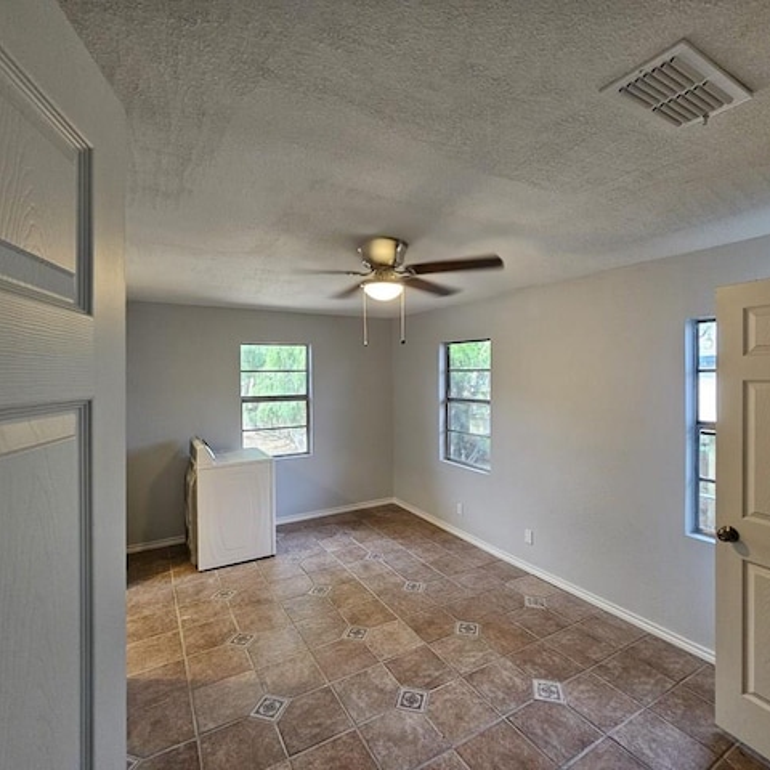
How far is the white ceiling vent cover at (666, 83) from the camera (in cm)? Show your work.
Edge pixels: (601, 89), (751, 97)
Real size ~ 37.3 cm
Size in the image = sqrt((751 - 601)**2 + (97 - 89)**2) = 150 px
Focal length ~ 420 px
Depth = focal length * real size / size in the image = 420 * 37.3 / 150 = 104.4 cm
